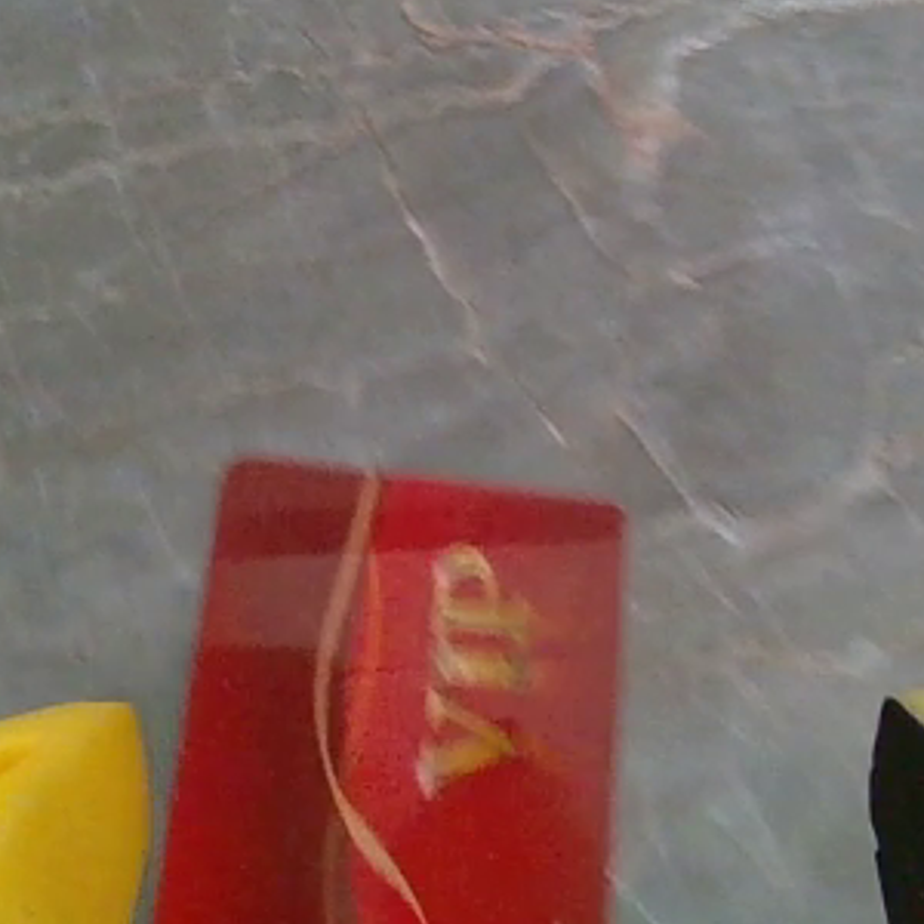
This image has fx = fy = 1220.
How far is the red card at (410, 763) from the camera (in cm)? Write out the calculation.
Actual span ≈ 5.3 cm
Edge pixels: (180, 753), (610, 772)
Span in the image = √((610 − 180)² + (772 − 753)²) = 430 px
Depth = focal length × actual span / span in the image = 1220 × 5.3 / 430 = 15.0 cm
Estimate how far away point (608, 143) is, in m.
0.183
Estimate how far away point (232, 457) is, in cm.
15.6
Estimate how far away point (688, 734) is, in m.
0.156
